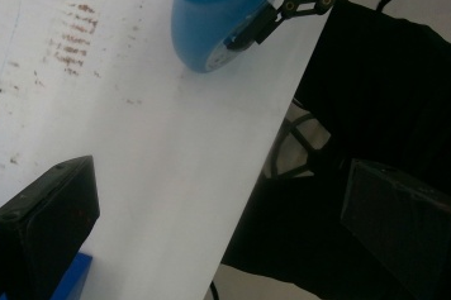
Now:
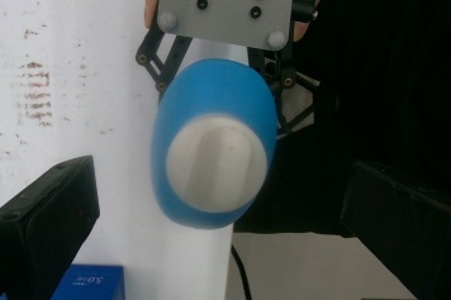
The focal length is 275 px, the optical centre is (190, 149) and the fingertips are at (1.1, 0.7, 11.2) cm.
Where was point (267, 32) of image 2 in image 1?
out of view
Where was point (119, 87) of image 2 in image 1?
[165, 62]
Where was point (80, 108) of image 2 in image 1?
[115, 68]
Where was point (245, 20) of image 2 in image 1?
out of view
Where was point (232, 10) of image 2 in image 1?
out of view
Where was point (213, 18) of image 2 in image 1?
out of view
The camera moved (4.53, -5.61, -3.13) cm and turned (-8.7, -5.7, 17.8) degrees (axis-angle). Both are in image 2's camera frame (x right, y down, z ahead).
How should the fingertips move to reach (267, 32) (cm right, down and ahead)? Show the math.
Match in image 1: out of view, so can't triangulate
Depth: about 14.9 cm
Right of the camera = (x - centre x) * depth / focal length = (267 - 190) * 14.9 / 275 = 4.2 cm
Down from the camera = (y - centre y) * depth / focal length = (32 - 149) * 14.9 / 275 = -6.3 cm
From the fingertips = (right, down, depth) - fingertips = (4.2, -6.3, 14.9) - (1.1, 0.7, 11.2) = (3.1, -7.0, 3.7) cm
Between the fingers? no
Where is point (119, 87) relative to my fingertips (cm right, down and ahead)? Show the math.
Match in image 1: (165, 62)
Lens distortion: small
Without the rotation = (165, 62) rotated by (8.7, 5.7, -17.8) degrees = (158, 24)
Shift in y = 24 - 87 = -63 px
Pixels from centre = 24 - 149 = -125 px
Depth = (focal length * move down - pixels from centre * move ahead) / shift = (275 * (-5.61) - (-125) * (-3.13)) / (-63) = (-1542.75 - 391.25) / (-63) = -1934 / (-63) = 30.7 cm
Right of the camera = (x - centre x) * depth / focal length = (119 - 190) * 30.7 / 275 = -7.9 cm
Down from the camera = (y - centre y) * depth / focal length = (87 - 149) * 30.7 / 275 = -6.9 cm
From the fingertips = (right, down, depth) - fingertips = (-7.9, -6.9, 30.7) - (1.1, 0.7, 11.2) = (-9.0, -7.6, 19.5) cm
Between the fingers? no
